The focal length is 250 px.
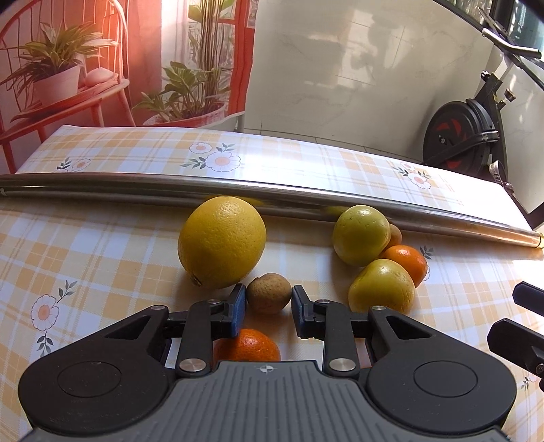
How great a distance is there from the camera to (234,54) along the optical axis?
768 mm

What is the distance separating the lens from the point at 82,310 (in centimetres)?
14.2

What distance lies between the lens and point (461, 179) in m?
0.36

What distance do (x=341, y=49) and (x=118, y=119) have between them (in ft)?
3.32

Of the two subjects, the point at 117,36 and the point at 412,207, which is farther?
the point at 117,36

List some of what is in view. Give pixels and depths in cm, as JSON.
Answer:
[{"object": "small tan fruit", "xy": [395, 234], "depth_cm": 19.9}, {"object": "orange", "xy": [247, 347], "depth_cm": 12.0}, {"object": "small brown kiwi", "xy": [269, 294], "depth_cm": 14.6}, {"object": "long steel pipe", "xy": [136, 188], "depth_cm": 20.0}, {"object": "large yellow grapefruit", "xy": [223, 242], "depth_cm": 14.3}]

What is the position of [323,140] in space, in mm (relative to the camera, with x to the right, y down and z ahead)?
(308, -492, 1323)

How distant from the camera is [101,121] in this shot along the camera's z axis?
59.0 centimetres

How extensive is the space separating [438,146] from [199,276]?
4.378ft

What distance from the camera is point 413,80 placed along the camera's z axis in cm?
100.8

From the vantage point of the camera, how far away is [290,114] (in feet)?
4.00

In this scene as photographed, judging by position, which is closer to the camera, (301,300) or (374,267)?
(301,300)

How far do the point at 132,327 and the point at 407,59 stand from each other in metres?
1.46

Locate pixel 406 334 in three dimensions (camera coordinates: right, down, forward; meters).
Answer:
(0.050, 0.038, 0.077)

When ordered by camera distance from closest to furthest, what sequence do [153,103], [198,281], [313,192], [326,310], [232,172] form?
[326,310], [198,281], [313,192], [232,172], [153,103]

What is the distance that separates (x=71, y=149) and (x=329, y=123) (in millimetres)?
1254

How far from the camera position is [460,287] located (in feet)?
0.65

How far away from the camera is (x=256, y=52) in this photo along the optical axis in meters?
0.96
